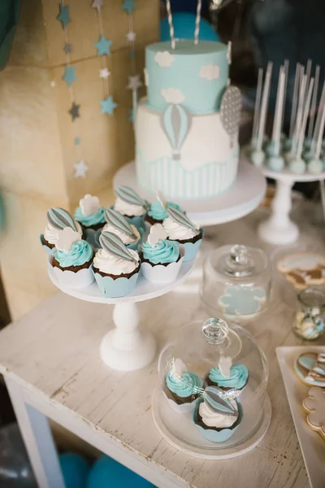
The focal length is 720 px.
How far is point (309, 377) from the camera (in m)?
0.986
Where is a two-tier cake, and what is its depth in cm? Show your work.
Location: (188, 120)
Edges: (186, 197), (189, 41)
Apparent size = sqrt((189 - 186)^2 + (197 - 41)^2) = 156 px
Actual size ≈ 23.9 cm
Depth = focal length * actual size / apparent size = 720 * 23.9 / 156 = 110.3 cm
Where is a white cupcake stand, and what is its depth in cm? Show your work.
Location: (126, 320)
Edges: (129, 370), (139, 277)
Apparent size = sqrt((139 - 129)^2 + (370 - 277)^2) = 94 px
Actual size ≈ 13.3 cm
Depth = focal length * actual size / apparent size = 720 * 13.3 / 94 = 101.9 cm
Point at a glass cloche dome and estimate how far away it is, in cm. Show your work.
Location: (211, 387)
Edges: (198, 452), (223, 320)
Apparent size = sqrt((223 - 198)^2 + (452 - 320)^2) = 134 px
Actual size ≈ 17.8 cm
Depth = focal length * actual size / apparent size = 720 * 17.8 / 134 = 95.6 cm
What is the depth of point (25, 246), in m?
1.262
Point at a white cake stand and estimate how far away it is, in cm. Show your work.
Location: (211, 206)
Edges: (114, 185), (262, 199)
Apparent size = sqrt((262 - 114)^2 + (199 - 185)^2) = 149 px
Actual size ≈ 23.7 cm
Depth = focal length * actual size / apparent size = 720 * 23.7 / 149 = 114.5 cm
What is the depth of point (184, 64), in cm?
105.9
